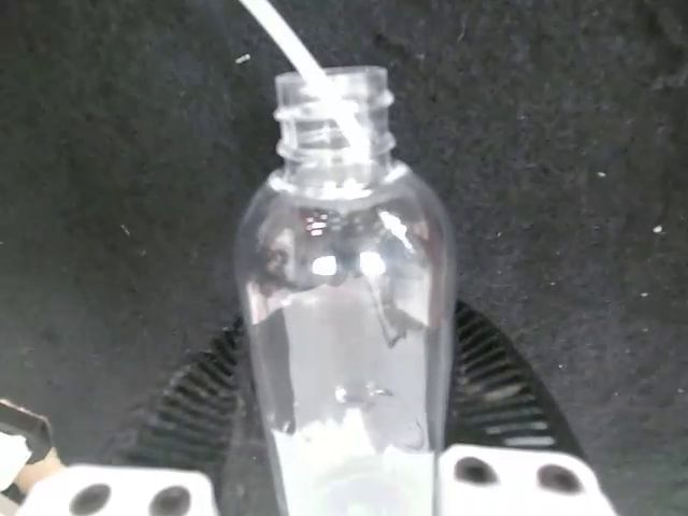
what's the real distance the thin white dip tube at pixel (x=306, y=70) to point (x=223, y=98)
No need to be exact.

about 2 cm

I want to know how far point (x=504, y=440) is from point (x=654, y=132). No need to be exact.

about 8 cm

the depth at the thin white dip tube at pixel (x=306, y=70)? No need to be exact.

about 11 cm

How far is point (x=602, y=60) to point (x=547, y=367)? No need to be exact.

about 9 cm

